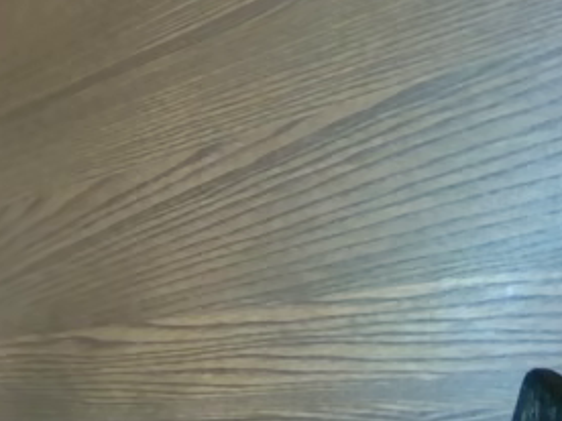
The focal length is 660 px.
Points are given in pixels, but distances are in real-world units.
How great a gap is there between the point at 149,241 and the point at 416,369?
0.218 m

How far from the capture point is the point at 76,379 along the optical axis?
1.760 ft

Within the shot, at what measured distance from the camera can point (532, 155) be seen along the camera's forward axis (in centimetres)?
38.8

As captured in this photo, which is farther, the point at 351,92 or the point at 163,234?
the point at 163,234

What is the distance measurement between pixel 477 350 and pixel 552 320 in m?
0.044

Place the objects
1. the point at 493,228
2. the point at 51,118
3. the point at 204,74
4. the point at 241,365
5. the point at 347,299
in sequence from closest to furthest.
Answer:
the point at 493,228, the point at 347,299, the point at 241,365, the point at 204,74, the point at 51,118

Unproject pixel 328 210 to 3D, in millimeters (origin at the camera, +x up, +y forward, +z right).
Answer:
(1, 442, 30)

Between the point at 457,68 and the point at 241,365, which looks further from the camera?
the point at 241,365

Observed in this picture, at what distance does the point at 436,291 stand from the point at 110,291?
10.08 inches

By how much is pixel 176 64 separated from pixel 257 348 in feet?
0.738

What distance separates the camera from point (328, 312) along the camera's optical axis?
0.438 metres

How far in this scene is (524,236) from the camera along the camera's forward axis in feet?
1.271

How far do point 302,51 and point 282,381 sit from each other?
0.734 ft

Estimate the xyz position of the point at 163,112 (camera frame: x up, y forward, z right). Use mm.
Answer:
(77, 512, -93)

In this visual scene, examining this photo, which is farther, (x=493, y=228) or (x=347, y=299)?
(x=347, y=299)

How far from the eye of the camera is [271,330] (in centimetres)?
45.6

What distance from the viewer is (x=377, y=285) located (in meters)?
0.425

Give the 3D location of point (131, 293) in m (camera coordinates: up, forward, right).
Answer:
(-0.065, 0.516, -0.119)

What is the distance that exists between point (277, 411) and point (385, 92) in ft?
0.724

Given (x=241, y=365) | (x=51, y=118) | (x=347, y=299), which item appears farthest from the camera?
(x=51, y=118)

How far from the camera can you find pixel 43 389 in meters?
0.554

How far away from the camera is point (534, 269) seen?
15.14 inches

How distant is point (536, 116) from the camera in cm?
38.8
